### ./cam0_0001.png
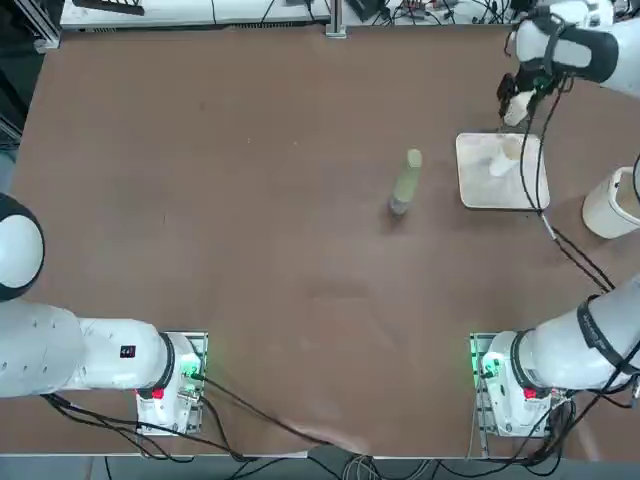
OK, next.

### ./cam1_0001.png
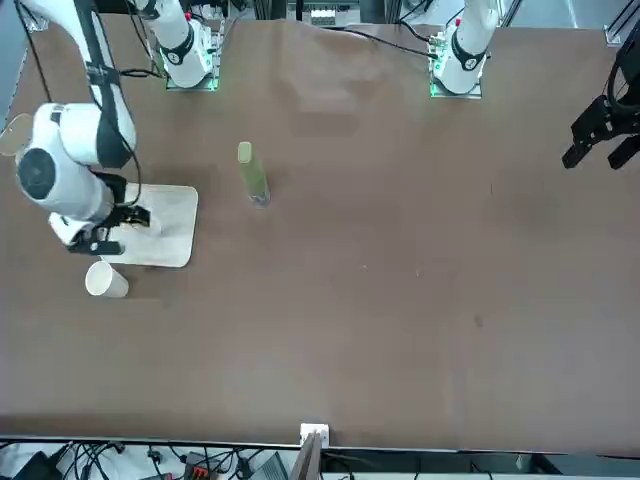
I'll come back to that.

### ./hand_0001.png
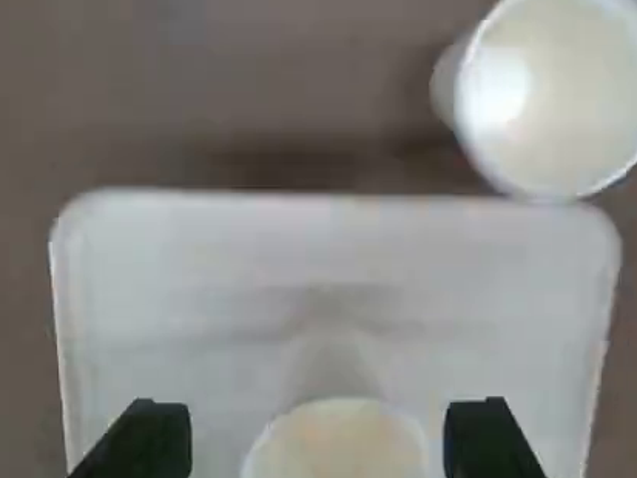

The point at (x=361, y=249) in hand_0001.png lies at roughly 319 mm from the camera.
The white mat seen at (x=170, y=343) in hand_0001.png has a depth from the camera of 329 mm.
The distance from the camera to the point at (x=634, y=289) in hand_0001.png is 334 mm.
